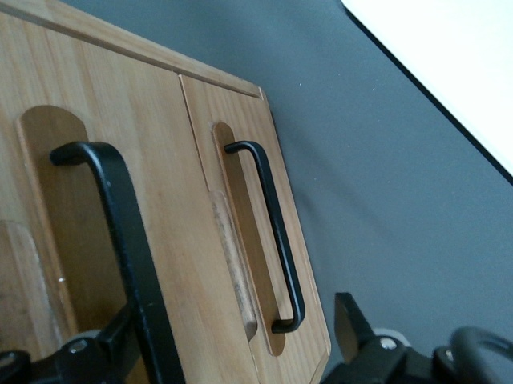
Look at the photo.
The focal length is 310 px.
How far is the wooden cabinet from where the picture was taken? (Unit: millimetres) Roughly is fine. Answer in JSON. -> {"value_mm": 152}
